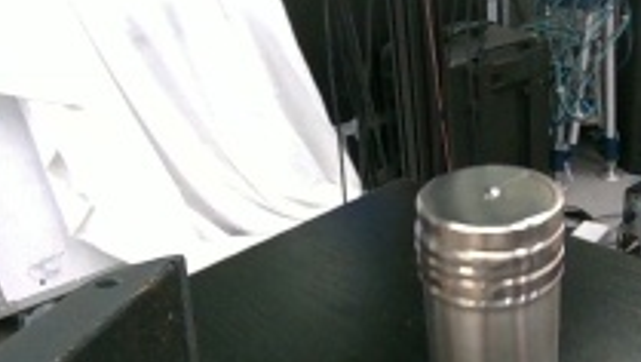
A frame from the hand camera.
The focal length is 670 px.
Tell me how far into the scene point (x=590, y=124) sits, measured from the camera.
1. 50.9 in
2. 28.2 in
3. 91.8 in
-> 3
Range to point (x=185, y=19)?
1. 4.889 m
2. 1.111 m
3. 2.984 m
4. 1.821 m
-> 4
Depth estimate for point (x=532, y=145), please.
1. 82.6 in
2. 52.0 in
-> 1
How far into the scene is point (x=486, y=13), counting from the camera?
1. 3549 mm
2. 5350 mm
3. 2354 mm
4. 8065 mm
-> 3
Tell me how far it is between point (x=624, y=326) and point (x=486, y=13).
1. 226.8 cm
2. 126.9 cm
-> 1
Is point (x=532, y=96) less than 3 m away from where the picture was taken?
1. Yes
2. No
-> 1
